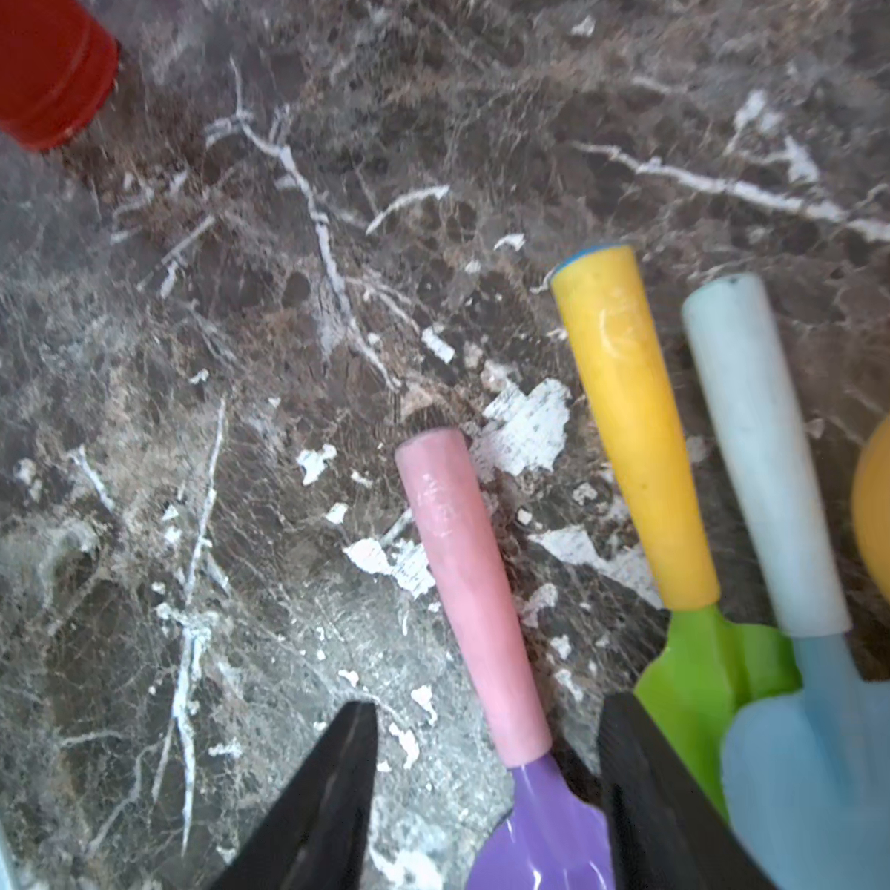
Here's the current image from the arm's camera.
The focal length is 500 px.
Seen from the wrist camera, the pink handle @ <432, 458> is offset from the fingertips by 0.016 m left.
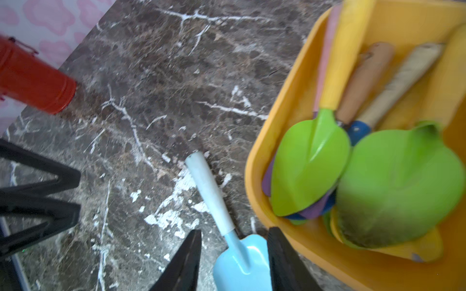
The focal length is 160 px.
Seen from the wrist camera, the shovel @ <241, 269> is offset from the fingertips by 0.011 m right.
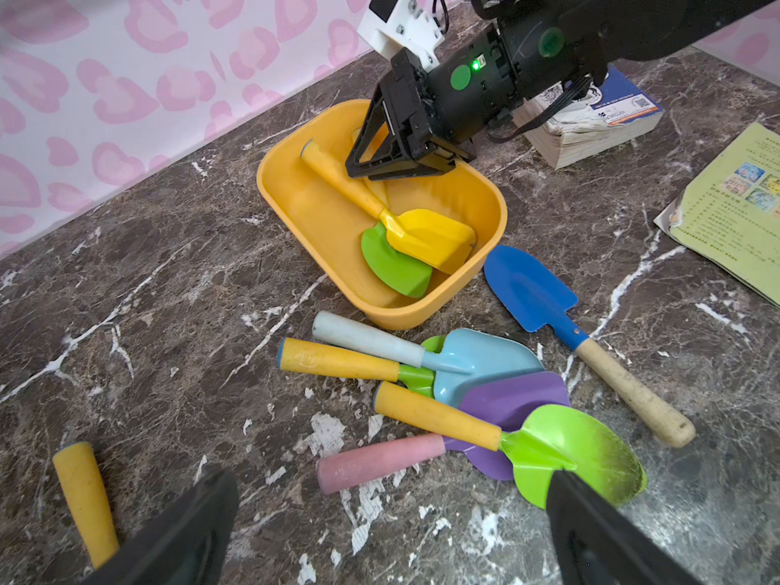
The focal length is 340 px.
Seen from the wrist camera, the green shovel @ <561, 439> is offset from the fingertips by 0.125 m right.
